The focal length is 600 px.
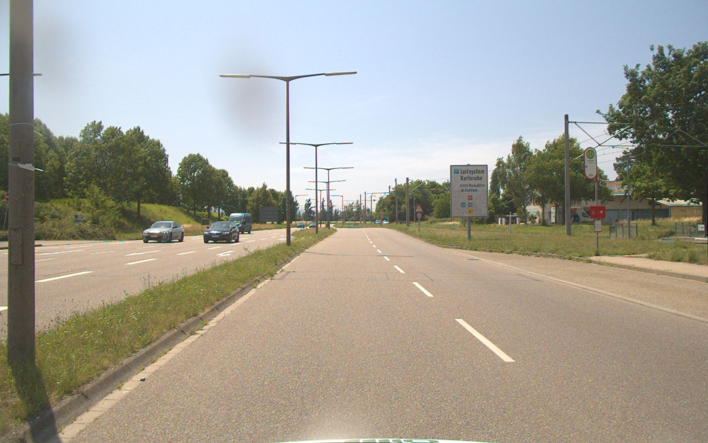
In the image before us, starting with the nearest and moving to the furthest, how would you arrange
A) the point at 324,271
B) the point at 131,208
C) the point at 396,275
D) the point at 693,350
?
the point at 693,350 < the point at 396,275 < the point at 324,271 < the point at 131,208

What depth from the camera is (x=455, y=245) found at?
34.7 metres

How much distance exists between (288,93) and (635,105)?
28596mm

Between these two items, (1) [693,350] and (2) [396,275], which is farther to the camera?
(2) [396,275]

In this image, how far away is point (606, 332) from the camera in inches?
338

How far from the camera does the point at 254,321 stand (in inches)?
364

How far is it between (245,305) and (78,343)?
15.9 ft

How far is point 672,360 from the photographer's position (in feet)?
22.3

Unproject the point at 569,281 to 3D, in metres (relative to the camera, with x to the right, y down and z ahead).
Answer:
(5.66, 1.64, 16.10)

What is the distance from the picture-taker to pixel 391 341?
25.4ft

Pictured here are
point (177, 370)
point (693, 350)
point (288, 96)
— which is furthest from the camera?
point (288, 96)

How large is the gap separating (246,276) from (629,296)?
8653 millimetres

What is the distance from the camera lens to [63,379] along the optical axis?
4.95m

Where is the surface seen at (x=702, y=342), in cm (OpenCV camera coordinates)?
(454, 157, 789)

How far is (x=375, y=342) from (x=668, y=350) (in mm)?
3637

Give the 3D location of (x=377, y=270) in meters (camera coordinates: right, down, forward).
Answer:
(0.58, 1.62, 19.35)

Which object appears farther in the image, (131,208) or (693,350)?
(131,208)

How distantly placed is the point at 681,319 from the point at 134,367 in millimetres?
8549

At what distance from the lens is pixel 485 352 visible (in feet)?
23.4

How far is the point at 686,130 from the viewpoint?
1746 inches

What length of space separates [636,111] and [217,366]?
44.8 metres

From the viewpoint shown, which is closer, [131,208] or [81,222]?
[81,222]

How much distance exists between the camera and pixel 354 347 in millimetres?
7285
